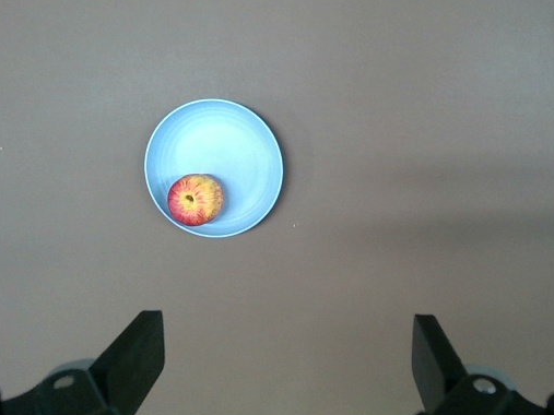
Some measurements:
Operator: Is the small red-and-yellow apple located at (195, 200) less than 100 cm from the gripper's fingertips?
Robot: Yes.
